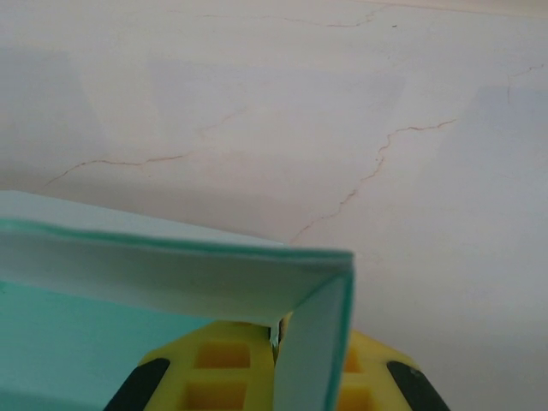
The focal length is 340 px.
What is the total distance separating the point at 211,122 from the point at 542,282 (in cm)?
25.0

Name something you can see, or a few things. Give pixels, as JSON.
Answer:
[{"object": "paper box", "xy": [171, 265]}]

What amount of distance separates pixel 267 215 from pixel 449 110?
8.01 inches

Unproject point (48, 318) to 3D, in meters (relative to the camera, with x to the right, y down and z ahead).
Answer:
(-0.113, 0.057, 0.168)

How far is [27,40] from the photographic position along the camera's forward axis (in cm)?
31.1

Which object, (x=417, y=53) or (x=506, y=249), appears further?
(x=417, y=53)

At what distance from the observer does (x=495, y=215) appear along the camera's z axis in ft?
0.768

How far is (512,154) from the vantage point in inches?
10.72

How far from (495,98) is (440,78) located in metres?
0.053

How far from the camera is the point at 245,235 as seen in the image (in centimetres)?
20.5

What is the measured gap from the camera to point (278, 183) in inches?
9.24

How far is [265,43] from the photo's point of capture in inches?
13.41

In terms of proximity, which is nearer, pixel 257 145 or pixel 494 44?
pixel 257 145

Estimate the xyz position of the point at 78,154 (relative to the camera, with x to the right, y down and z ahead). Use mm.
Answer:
(-137, -36, 236)

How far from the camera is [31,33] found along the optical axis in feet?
1.042

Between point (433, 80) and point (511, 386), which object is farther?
point (433, 80)

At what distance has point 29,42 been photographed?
0.309 meters

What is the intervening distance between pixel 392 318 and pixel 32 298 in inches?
7.56
